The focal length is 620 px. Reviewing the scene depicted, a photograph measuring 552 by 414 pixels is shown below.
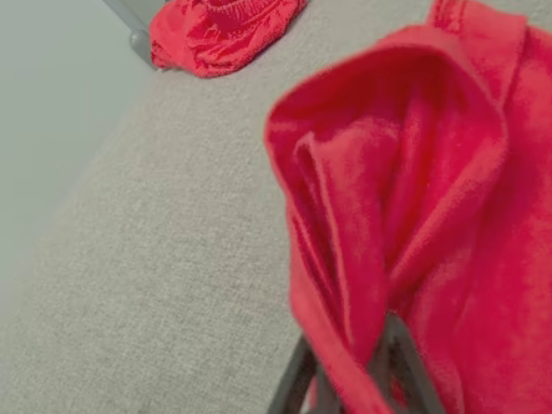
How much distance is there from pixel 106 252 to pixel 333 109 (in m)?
0.31

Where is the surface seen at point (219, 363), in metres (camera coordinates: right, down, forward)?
(-0.024, 0.068, 0.264)

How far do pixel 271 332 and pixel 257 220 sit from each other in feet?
0.23

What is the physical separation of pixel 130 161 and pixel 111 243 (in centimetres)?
9.1

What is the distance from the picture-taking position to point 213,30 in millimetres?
471

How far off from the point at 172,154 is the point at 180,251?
104 millimetres

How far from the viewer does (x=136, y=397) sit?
29.4 cm

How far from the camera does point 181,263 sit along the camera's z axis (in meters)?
0.33

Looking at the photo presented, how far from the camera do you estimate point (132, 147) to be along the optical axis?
49.0 cm

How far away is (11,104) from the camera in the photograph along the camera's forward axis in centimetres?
102.0

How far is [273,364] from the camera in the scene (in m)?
0.24

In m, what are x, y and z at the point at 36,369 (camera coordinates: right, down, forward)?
(-0.145, 0.099, 0.378)

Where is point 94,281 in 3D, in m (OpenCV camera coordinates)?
(-0.112, 0.047, 0.390)

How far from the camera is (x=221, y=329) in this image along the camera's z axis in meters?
0.28

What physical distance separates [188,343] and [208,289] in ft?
0.09

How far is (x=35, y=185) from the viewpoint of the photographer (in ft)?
3.44

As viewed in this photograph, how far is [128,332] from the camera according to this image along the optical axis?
1.075 feet
